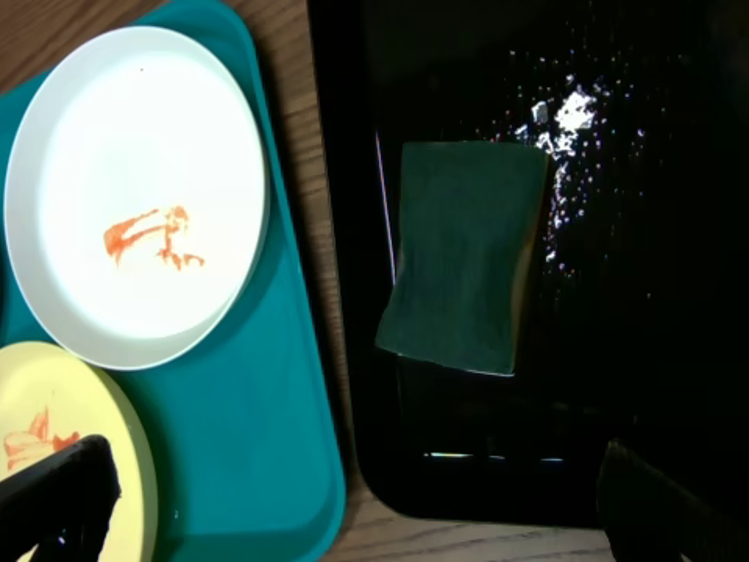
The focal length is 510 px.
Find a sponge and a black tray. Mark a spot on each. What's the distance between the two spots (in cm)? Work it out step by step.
Sponge: pixel (461, 256), depth: about 20.1 cm
Black tray: pixel (670, 234), depth: about 19.7 cm
Gap in the image plane: about 8.2 cm
Depth gap = 20.1 - 19.7 = 0.4 cm
Straight-line distance = sqrt(gap in the image plane^2 + depth gap^2) = sqrt(8.2^2 + 0.4^2) = 8.2 cm
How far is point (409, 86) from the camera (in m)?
0.235
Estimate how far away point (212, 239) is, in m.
0.275
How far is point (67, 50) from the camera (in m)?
0.325
